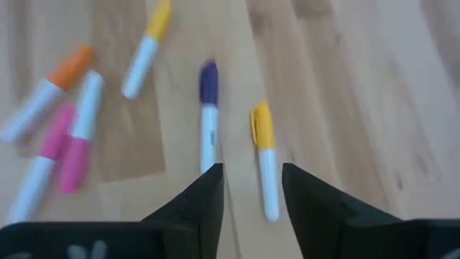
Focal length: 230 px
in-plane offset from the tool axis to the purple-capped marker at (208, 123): 27 mm to the left and 0 mm up
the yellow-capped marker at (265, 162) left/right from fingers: 15 mm to the right
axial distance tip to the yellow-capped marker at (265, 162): 58 mm
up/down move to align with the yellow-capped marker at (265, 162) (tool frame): 26 mm down
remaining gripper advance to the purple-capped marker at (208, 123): 68 mm
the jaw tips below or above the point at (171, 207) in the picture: above
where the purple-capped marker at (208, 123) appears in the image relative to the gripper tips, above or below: above
